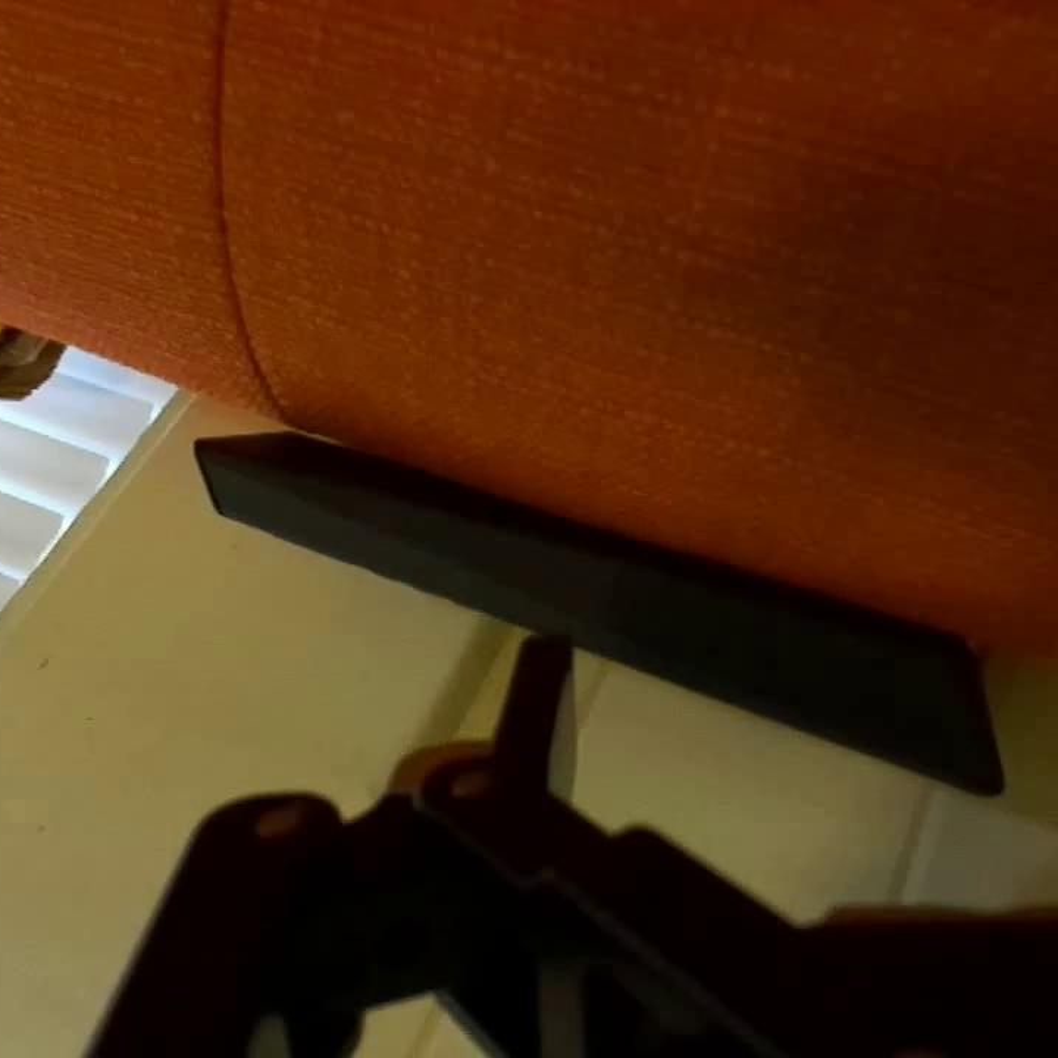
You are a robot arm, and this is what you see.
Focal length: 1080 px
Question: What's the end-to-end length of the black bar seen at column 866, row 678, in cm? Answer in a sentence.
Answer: The estimated length of the black bar seen at column 866, row 678 is 17.8 centimetres.

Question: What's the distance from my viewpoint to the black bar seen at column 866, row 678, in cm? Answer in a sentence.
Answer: The black bar seen at column 866, row 678 appears at a camera distance of 21.8 centimetres.

